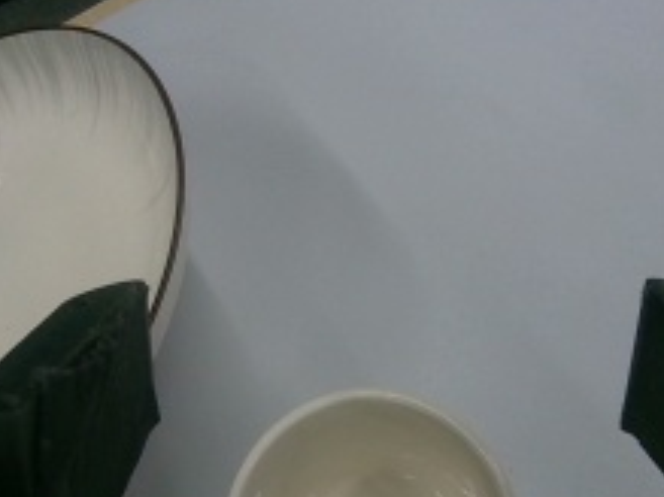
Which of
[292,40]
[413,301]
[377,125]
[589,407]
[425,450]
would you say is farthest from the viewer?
[292,40]

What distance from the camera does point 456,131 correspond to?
0.853 feet

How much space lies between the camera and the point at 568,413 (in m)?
0.203

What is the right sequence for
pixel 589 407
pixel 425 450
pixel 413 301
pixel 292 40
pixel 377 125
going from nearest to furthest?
1. pixel 425 450
2. pixel 589 407
3. pixel 413 301
4. pixel 377 125
5. pixel 292 40

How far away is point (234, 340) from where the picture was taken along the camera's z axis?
23.2 centimetres

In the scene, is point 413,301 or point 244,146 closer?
point 413,301

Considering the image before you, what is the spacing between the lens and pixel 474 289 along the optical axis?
22.8cm

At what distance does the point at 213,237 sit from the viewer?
0.835ft

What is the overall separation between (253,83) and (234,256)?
3.33 inches

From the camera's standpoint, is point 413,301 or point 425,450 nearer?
point 425,450

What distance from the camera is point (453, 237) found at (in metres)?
0.238

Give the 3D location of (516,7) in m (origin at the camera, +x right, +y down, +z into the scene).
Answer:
(0.079, -0.103, 0.286)

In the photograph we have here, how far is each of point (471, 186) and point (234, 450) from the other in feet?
0.416

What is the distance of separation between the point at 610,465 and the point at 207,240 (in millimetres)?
159

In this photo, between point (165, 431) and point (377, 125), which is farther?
point (377, 125)

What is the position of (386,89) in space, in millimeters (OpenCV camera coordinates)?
(23, -66, 276)

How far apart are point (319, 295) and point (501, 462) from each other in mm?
83

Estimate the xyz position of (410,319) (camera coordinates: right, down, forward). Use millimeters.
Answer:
(27, 25, 226)

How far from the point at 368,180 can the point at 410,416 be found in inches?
5.01

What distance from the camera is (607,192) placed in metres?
0.237

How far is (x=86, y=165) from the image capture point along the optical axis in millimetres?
240

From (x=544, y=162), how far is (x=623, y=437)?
0.103 metres

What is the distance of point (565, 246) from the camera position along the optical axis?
230 mm
